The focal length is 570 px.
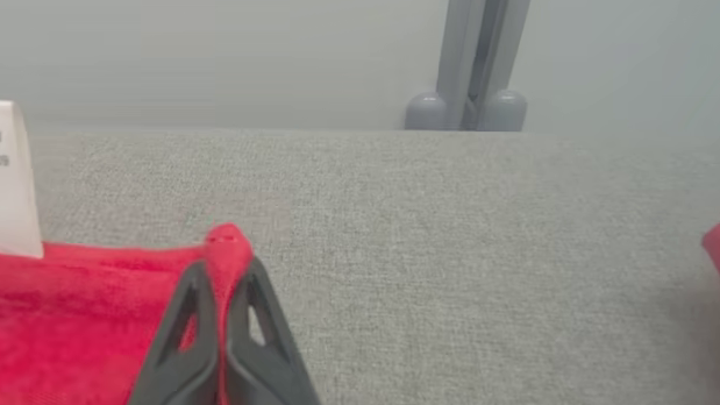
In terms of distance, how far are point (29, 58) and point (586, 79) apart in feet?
1.755

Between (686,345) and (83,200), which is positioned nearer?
(686,345)

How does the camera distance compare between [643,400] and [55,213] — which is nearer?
[643,400]

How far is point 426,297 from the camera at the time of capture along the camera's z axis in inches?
8.45

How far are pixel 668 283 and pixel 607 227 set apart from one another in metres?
0.035

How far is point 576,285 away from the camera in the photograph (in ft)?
0.741

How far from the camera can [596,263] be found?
0.777ft

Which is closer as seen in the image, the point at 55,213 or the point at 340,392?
the point at 340,392

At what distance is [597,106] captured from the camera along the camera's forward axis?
1.948ft

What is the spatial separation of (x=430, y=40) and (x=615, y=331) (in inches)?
15.31

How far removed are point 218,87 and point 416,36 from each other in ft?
0.630

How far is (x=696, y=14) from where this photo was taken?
547mm

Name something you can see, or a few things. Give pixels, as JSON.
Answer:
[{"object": "red hem", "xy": [223, 271]}]

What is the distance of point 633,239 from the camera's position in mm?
252

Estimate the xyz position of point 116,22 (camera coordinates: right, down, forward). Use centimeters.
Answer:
(-23.1, -17.5, 52.2)

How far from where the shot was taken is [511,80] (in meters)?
0.576

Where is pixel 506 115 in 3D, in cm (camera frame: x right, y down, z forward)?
(13.2, -8.1, 59.3)

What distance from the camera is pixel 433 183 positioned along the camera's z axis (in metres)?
0.283
